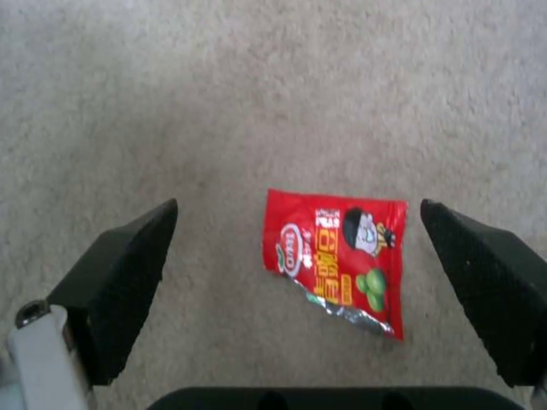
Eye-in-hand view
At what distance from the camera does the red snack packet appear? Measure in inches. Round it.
~5 in
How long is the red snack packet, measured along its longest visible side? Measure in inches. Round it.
~3 in
